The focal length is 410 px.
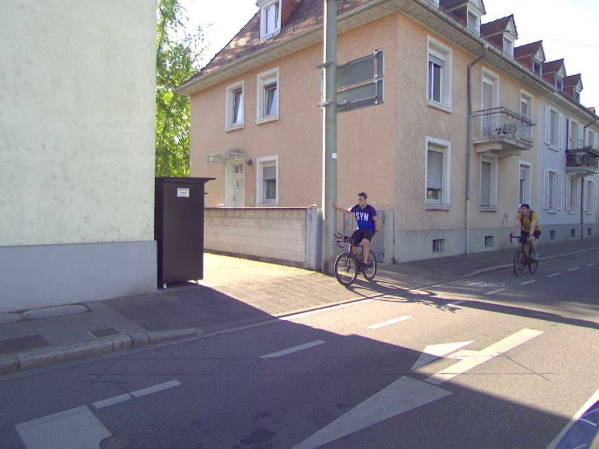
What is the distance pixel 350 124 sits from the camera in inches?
532

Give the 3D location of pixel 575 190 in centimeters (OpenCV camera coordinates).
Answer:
(1641, -197, 2659)

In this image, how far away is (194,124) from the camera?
794 inches

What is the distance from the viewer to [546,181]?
22092 millimetres

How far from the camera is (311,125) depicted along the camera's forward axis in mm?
14693

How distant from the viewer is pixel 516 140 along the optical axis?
53.3 ft

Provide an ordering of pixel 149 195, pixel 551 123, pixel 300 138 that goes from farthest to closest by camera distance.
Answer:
pixel 551 123, pixel 300 138, pixel 149 195

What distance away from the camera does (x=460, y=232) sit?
15.3 metres

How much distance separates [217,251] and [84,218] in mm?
6853

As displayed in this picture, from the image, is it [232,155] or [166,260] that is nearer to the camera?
[166,260]

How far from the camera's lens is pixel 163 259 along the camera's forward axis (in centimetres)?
719

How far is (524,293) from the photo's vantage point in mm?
8594

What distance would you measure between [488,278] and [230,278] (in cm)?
629

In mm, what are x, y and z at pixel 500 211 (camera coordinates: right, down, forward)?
(8212, -524, 17987)

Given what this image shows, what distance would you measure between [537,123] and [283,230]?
16152 mm

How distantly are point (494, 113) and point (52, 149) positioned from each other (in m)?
17.0

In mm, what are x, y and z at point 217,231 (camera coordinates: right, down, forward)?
(-2582, 204, 12925)

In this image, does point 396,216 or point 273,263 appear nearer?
point 273,263

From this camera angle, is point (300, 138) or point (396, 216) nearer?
point (396, 216)

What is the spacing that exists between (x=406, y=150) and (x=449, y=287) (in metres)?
4.99

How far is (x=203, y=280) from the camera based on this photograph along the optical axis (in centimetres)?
811

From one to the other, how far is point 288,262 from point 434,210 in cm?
598

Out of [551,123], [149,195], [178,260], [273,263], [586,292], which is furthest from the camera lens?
[551,123]
